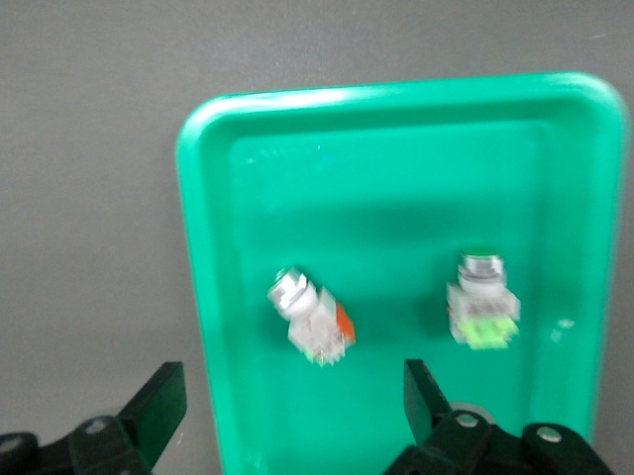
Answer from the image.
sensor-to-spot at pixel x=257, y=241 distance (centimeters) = 27
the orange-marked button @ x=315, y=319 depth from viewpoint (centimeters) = 25
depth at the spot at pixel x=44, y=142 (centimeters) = 26
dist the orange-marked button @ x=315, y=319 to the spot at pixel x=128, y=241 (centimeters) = 15
